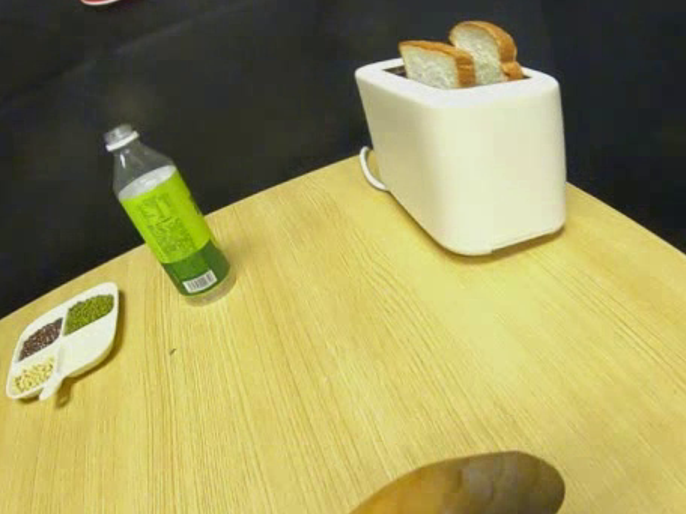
Q: Out of the wooden table at (542, 367) and the green bottle at (166, 217), which one is the farther away? Answer in a sentence.
A: Of the wooden table at (542, 367) and the green bottle at (166, 217), the camera is farther from the green bottle.
Q: checking depth order, point (619, 170) or point (134, 402) nearer the camera? Answer in a sentence.
A: Looking at point (619, 170) and point (134, 402), what sits nearer the lens is point (134, 402).
Q: Between point (405, 262) and point (650, 108), which is further from where the shot was taken? Answer in a sentence.
A: Between point (405, 262) and point (650, 108), the one that lies farther from the camera is point (650, 108).
Q: Please report the distance between the lens and point (360, 355). I need it in centimeters. Answer in a sentence.
A: In this image, the depth of point (360, 355) is roughly 35.1 cm.
Q: What is the true 3D distance from the green bottle at (166, 217) to point (309, 412), in centimeters? Tell me briefly.
A: Straight-line distance, the green bottle at (166, 217) to point (309, 412): 23.3 cm.
Q: Of point (309, 412) and point (567, 241), is the latter farther from the camera? (Y/N)
A: Y
